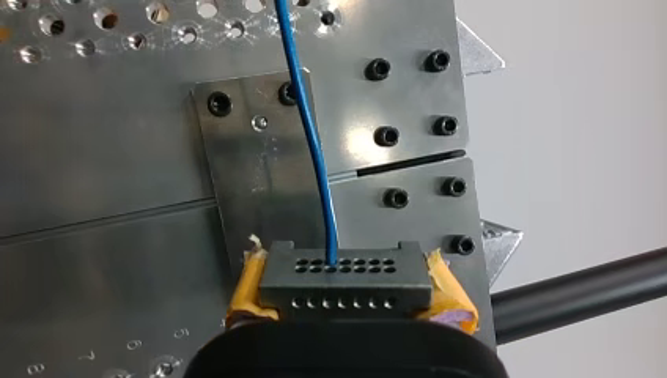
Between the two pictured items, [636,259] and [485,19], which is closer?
[485,19]

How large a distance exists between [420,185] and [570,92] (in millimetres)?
115

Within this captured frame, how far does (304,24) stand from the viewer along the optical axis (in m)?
0.207

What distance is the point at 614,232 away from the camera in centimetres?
29.8

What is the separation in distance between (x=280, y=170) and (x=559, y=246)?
0.606 feet

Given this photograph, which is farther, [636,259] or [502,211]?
[636,259]

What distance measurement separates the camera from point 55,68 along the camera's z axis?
0.187m

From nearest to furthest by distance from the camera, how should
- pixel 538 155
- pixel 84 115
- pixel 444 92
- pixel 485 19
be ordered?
1. pixel 84 115
2. pixel 444 92
3. pixel 485 19
4. pixel 538 155

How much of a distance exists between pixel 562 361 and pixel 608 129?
142 mm

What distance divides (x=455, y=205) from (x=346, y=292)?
0.136 meters

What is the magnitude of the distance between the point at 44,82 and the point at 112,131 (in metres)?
0.030

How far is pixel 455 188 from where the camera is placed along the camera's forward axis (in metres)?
0.230

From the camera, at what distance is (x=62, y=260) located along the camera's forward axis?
196mm

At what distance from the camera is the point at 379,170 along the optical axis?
0.224 m

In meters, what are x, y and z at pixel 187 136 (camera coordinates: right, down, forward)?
(-0.063, -0.028, 0.201)

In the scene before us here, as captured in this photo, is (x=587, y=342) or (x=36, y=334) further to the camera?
(x=587, y=342)

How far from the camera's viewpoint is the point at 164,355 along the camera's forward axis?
21.0 cm

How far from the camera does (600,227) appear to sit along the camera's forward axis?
295 millimetres

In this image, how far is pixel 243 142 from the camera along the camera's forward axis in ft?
0.663

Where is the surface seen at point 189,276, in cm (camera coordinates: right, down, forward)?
(-6.4, 3.2, 20.8)

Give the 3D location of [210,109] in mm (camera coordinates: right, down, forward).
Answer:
(-52, -38, 196)

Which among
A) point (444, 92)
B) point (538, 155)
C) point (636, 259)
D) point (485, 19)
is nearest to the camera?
point (444, 92)

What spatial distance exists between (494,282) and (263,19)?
0.642ft
